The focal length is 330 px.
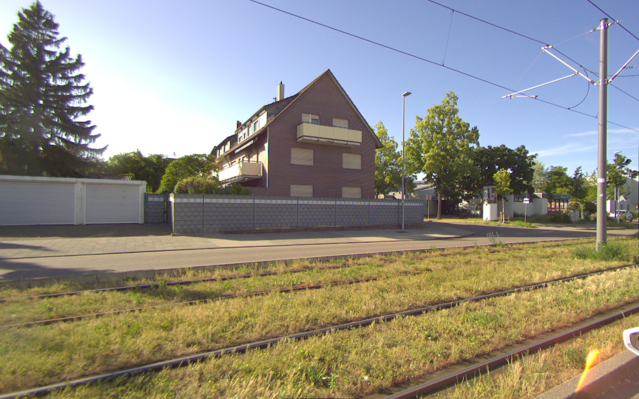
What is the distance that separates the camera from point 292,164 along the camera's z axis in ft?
82.5

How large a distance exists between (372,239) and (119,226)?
41.3 ft

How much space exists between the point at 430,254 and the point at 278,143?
1669cm

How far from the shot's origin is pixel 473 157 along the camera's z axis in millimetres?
41405

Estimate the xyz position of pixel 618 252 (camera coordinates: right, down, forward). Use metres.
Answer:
(9.14, 1.51, 10.10)

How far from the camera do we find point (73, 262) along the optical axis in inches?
328

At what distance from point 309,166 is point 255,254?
16402mm

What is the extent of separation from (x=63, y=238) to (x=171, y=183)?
21.7m

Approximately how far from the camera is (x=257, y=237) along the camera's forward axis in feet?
47.9

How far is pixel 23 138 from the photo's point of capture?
2613 centimetres

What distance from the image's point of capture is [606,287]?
6.23 meters

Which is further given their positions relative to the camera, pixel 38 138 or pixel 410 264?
pixel 38 138

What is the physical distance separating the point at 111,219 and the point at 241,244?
949cm

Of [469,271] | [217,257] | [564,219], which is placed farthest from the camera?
[564,219]

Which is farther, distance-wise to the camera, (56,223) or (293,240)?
(56,223)

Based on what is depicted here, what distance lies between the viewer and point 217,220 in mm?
16101

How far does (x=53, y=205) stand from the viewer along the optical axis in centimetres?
1616

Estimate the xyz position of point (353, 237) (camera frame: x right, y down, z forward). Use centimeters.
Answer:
(152, 164, 1589)

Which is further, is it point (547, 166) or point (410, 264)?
point (547, 166)

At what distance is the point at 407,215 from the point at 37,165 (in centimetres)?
3127

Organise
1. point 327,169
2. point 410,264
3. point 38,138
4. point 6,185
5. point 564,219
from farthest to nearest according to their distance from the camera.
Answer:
point 564,219 → point 38,138 → point 327,169 → point 6,185 → point 410,264

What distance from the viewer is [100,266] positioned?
786cm

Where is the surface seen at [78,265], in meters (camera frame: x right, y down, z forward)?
(-5.86, 1.47, 7.89)
